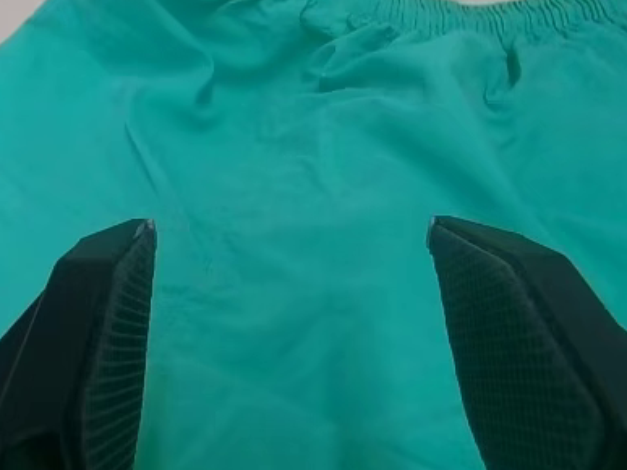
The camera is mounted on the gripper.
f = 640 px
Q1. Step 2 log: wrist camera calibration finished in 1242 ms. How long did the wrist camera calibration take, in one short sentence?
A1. The wrist camera calibration took 1242 ms.

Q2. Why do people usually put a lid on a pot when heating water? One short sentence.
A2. A lid keeps the heat in so the water boils sooner.

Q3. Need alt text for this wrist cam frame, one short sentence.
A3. An open gripper with two dark fingers over teal cloth with a gathered edge.

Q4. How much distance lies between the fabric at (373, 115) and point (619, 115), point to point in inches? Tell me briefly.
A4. Looks like 3.6 inches.

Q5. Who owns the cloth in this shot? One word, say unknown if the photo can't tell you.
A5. Unknown

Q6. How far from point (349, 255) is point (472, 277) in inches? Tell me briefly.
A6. Roughly 4.7 inches.

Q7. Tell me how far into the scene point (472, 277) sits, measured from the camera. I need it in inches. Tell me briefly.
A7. Roughly 3.6 inches from the viewpoint.

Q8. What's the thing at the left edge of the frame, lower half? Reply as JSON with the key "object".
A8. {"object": "dark ribbed gripper finger"}

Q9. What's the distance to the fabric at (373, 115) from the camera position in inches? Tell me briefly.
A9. Roughly 9.5 inches from the viewpoint.

